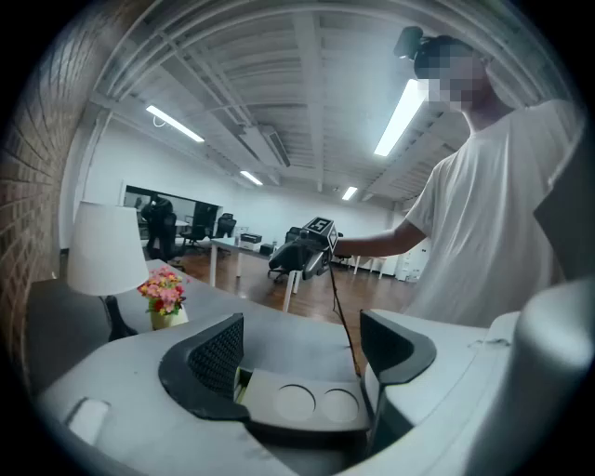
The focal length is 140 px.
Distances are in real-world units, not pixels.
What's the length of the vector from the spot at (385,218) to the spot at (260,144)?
4.48 meters.
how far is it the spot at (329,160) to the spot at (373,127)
1.41 meters.
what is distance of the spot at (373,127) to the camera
1.68 meters.
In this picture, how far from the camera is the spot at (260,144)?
2.43 meters.
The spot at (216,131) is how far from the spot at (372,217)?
5.05 meters.
